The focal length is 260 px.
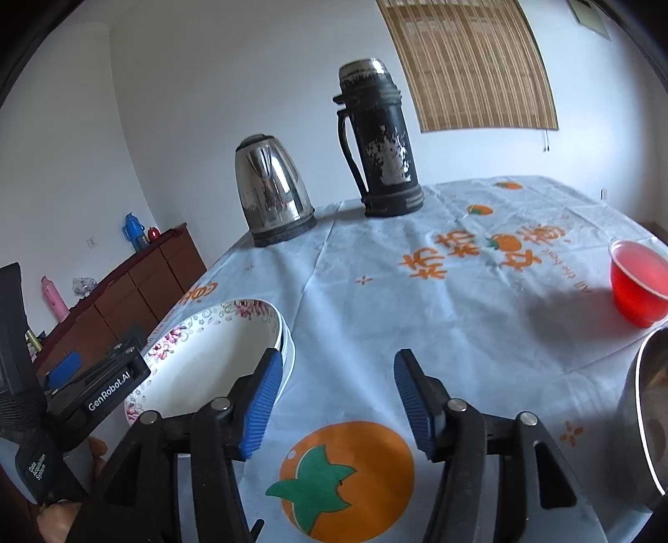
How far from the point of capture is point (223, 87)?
136.0cm

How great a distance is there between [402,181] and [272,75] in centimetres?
163.8

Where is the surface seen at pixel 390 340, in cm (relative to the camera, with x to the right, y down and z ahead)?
(4.9, 4.7, 22.4)

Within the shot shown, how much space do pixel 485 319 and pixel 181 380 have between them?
0.307 metres

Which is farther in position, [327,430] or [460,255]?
[460,255]

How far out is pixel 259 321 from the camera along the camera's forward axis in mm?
244

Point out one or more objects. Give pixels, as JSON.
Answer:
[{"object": "metal bowl", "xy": [643, 418]}, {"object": "red bowl", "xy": [639, 288]}]

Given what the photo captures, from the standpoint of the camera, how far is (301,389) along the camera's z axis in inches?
7.97

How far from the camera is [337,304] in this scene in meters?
0.293

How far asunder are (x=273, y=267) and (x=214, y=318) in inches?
7.41

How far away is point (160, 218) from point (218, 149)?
3.444ft

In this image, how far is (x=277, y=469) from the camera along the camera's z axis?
0.143m

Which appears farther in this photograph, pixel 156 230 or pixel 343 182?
pixel 156 230

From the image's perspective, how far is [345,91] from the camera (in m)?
0.388

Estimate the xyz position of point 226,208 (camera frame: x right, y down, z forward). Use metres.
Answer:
(-0.924, -0.668, 1.953)

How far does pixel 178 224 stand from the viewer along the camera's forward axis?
2116 millimetres

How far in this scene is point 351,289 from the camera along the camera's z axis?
310mm

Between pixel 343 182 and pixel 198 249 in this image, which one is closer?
pixel 343 182
